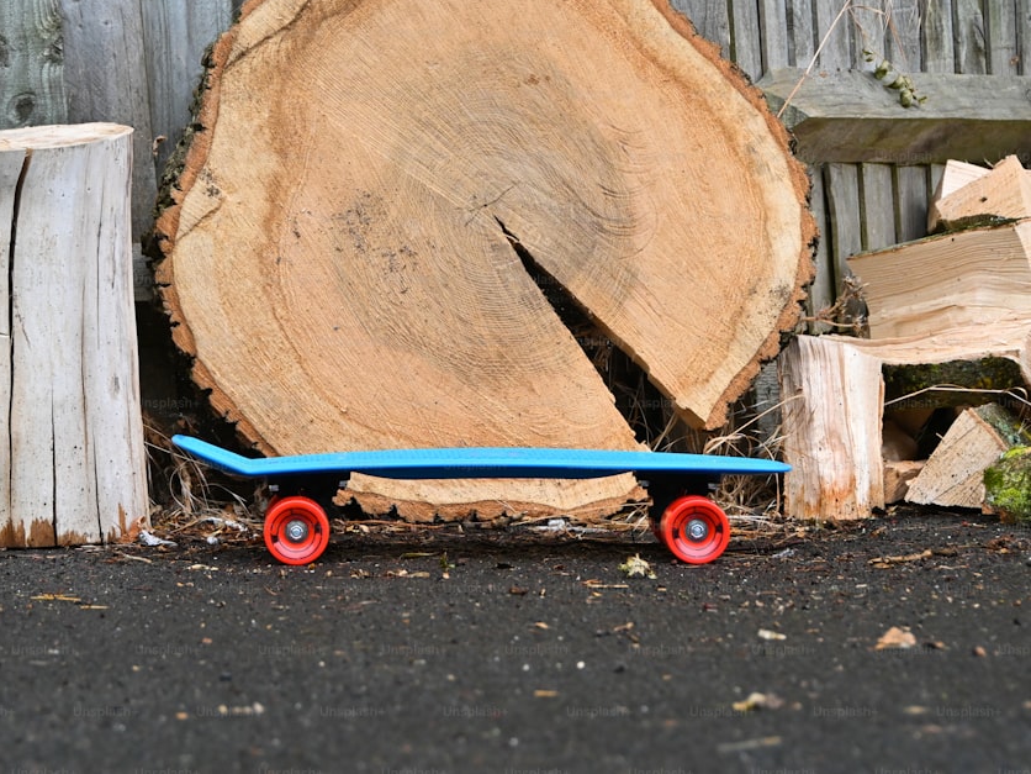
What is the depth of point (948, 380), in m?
2.857
